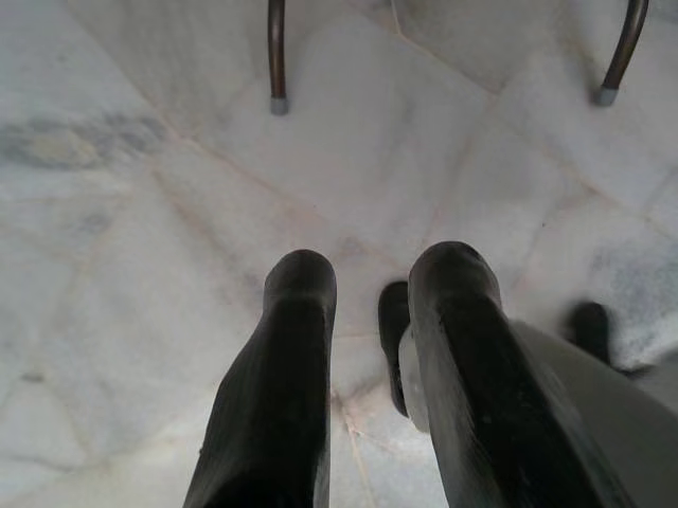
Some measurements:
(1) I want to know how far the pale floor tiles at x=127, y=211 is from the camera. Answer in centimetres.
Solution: About 59.3 cm
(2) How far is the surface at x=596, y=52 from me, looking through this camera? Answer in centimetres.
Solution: About 59.1 cm
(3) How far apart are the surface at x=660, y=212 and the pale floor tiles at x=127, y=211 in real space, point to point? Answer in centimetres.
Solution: About 72.3 cm
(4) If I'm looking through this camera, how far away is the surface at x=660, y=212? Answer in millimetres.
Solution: About 595 mm
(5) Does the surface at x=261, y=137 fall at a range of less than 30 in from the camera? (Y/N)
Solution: Y
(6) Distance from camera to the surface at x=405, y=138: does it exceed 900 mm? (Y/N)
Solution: N
